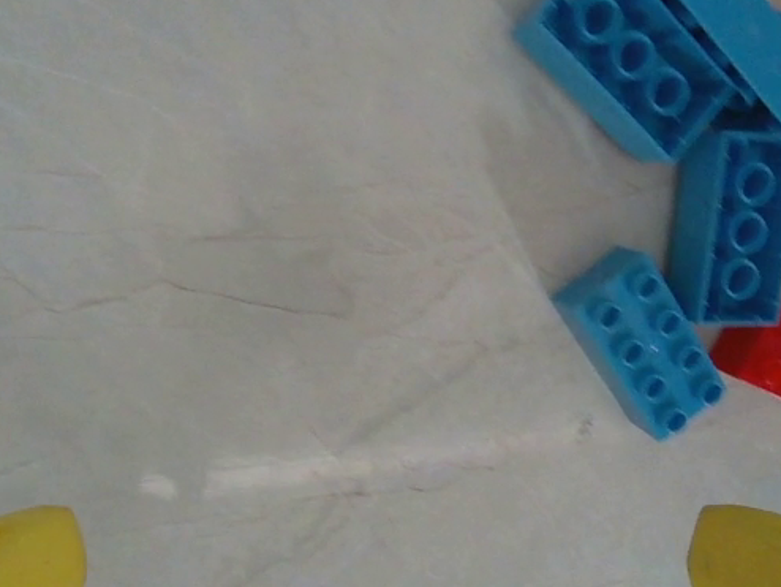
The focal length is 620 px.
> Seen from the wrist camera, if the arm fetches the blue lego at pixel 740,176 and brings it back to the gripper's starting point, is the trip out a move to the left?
no
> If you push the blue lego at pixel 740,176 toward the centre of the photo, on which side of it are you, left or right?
right
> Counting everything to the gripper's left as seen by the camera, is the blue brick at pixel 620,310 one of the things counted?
no
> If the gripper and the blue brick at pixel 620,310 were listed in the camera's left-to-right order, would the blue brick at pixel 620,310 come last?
yes
